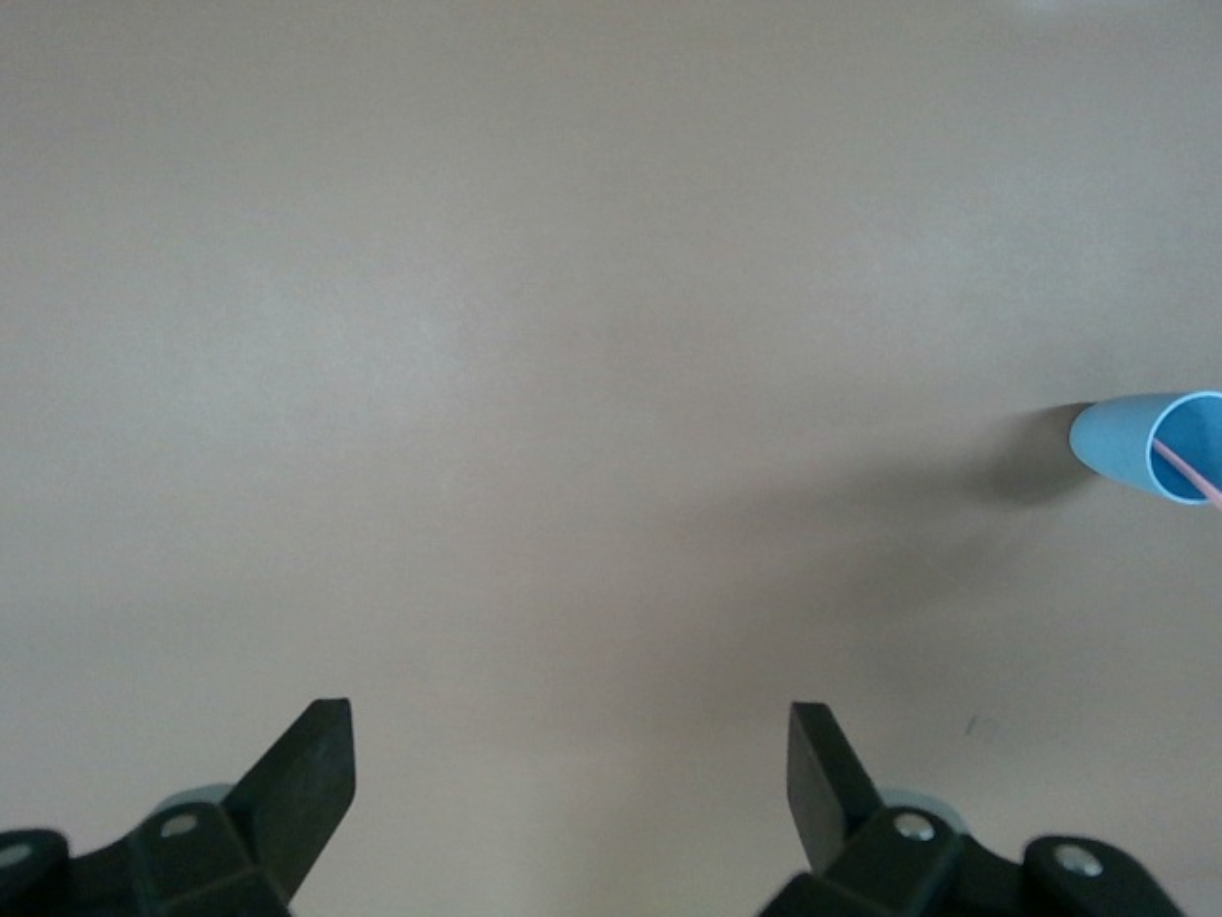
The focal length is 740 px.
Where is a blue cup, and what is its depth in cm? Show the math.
Pixel: (1137, 446)
Edges: (1144, 396), (1144, 490)
Apparent span = 490 - 396 = 94 px
Actual span ≈ 6.9 cm
Distance = focal length * actual span / apparent span = 740 * 6.9 / 94 = 54.3 cm
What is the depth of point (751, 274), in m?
0.581
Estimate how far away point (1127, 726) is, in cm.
63.6
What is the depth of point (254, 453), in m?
0.589
